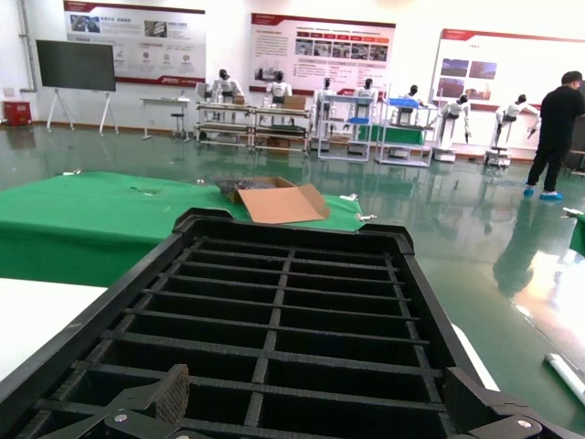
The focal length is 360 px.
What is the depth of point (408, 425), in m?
0.27
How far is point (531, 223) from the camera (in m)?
4.04
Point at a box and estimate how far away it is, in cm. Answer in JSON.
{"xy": [289, 203], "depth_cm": 119.0}
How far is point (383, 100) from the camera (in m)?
6.79
